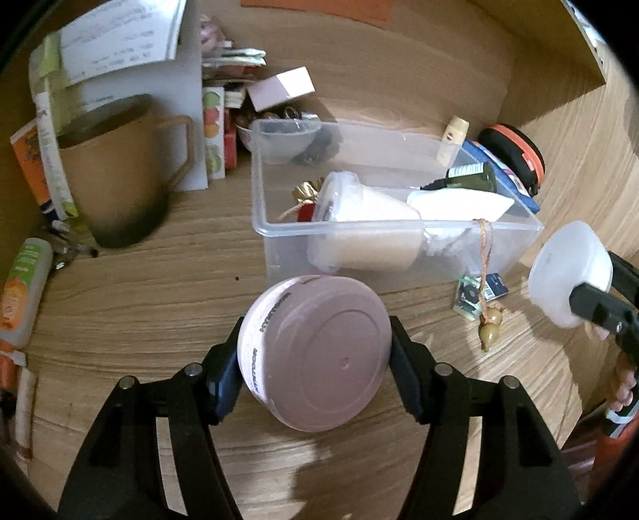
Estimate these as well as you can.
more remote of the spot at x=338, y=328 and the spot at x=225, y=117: the spot at x=225, y=117
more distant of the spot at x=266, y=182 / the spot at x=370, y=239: the spot at x=266, y=182
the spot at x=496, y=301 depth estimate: 193 mm
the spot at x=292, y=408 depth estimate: 69 mm
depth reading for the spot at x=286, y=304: 75 mm
